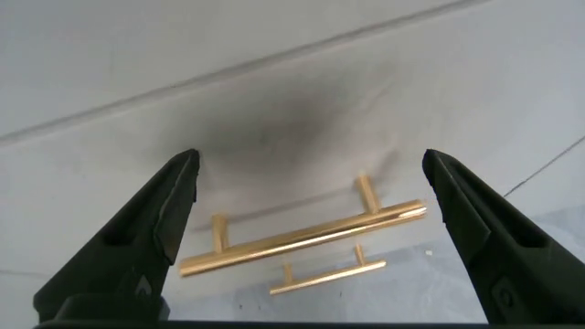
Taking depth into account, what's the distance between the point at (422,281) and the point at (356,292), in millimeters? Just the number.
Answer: 126
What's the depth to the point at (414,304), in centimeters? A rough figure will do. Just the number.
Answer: 54
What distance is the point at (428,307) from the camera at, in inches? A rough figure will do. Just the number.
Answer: 21
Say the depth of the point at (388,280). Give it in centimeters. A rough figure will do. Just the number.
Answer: 57
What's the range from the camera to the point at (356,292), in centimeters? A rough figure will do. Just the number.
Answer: 57
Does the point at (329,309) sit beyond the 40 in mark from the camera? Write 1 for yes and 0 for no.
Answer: 0
